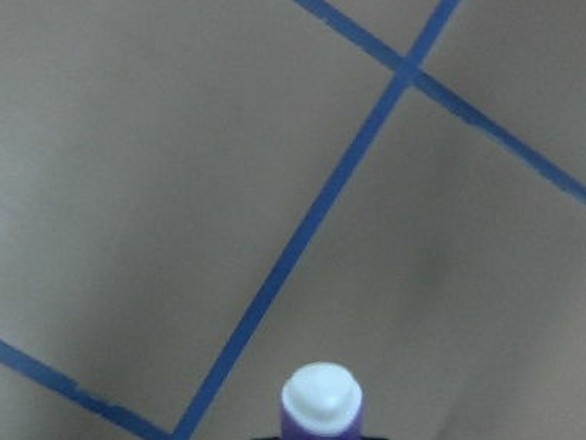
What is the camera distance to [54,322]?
14.91 inches

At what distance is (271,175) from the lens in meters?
0.400

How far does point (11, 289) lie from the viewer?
37.3 centimetres

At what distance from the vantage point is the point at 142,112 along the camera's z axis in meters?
0.382

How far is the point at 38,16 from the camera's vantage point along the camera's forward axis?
367 mm

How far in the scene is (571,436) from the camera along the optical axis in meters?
0.452

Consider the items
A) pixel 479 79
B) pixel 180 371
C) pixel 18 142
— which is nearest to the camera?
pixel 18 142

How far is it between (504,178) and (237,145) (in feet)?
0.521

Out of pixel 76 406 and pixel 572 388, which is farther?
pixel 572 388

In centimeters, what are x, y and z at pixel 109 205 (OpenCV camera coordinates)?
(-9.7, -0.7, 38.1)

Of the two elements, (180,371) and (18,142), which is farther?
(180,371)

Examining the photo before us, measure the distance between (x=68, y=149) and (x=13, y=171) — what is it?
30mm

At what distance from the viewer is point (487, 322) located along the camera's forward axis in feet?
1.428

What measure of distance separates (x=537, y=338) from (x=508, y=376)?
0.095 feet

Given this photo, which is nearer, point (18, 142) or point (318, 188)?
point (18, 142)

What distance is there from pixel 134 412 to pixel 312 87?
201 mm

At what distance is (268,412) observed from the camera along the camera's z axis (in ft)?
1.339

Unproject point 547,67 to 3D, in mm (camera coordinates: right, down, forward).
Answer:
(148, -89, 433)

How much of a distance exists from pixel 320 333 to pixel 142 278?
0.104 m

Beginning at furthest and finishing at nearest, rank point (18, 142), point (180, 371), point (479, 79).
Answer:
point (479, 79), point (180, 371), point (18, 142)

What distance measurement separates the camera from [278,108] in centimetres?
39.9

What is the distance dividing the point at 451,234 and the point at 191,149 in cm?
15.7

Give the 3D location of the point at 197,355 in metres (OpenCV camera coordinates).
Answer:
(-0.052, 0.074, 0.397)
